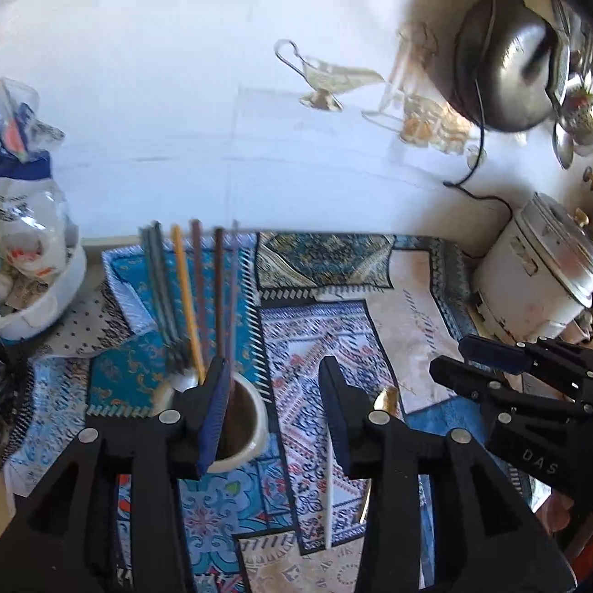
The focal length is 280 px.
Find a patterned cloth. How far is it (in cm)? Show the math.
Position in the image: (291, 260)
Edge pixels: (324, 286), (325, 234)
Span in the image = √((325 − 324)² + (286 − 234)²) = 52 px
Physical span ≈ 8.4 cm
Depth = focal length × physical span / span in the image = 280 × 8.4 / 52 = 45.2 cm
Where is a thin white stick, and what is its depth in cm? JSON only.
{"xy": [326, 517], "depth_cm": 23.0}
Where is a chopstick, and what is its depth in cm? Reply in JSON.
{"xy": [182, 264], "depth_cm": 20.0}
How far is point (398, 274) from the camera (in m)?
0.49
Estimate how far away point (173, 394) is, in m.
0.21
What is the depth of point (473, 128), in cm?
28.9
